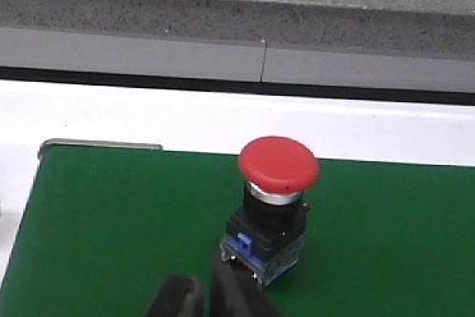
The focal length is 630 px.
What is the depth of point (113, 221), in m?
0.365
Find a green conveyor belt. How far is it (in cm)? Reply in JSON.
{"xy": [430, 265], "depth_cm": 35.6}
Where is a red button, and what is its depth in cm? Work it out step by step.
Pixel: (275, 162)
Edge pixels: (239, 165), (318, 165)
Apparent size = 318 − 239 = 79 px
Real size ≈ 3.8 cm
Depth = focal length × real size ÷ apparent size = 630 × 3.8 ÷ 79 = 30.3 cm
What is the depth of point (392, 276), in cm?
34.8
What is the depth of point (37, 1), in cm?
52.6
